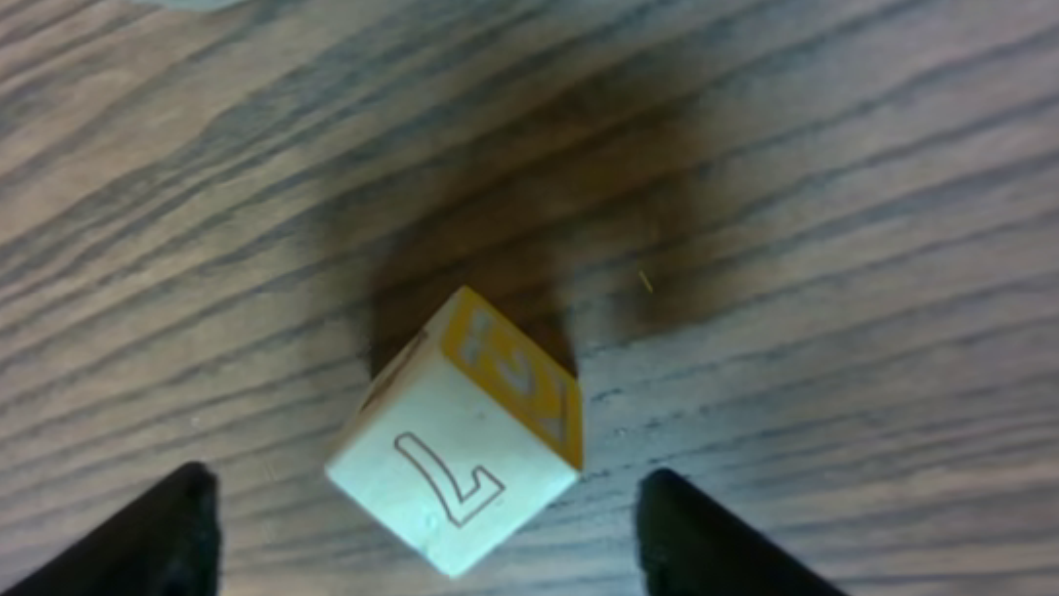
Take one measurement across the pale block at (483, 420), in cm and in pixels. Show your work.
True size ≈ 4.0 cm
Edge pixels: (390, 529), (542, 353)
Size in the image = √((542 - 390)² + (529 - 353)²) = 233 px
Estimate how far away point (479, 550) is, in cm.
10.1
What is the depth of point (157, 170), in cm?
12.4
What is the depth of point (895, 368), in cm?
10.9
